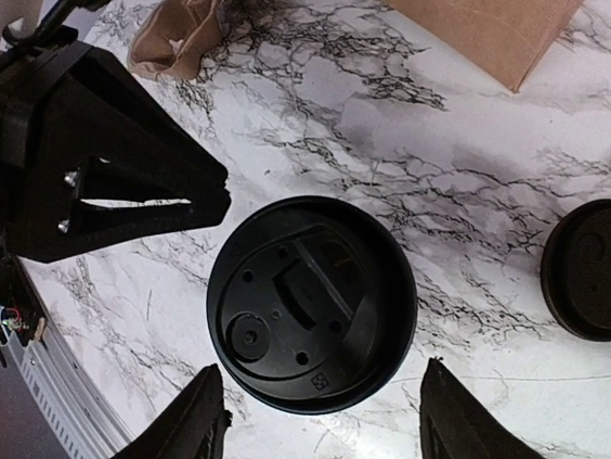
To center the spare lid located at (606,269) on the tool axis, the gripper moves 168 mm to the right and 26 mm down.
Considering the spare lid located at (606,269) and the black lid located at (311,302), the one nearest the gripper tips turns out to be the black lid.
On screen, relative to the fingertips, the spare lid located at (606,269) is higher.
